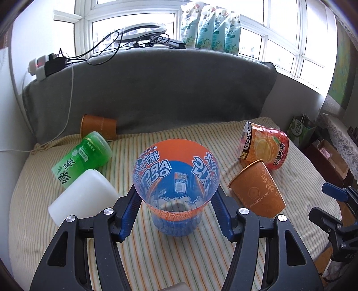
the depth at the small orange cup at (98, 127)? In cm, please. 26.7 centimeters from the camera.
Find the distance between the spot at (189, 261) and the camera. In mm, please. Roughly 135 millimeters.
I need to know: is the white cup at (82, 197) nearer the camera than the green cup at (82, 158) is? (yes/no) Yes
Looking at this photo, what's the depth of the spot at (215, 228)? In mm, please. Approximately 171 millimeters.
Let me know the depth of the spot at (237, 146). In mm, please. About 304 millimeters from the camera.
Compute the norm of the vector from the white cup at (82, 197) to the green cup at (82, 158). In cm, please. It's about 8.5 centimeters.
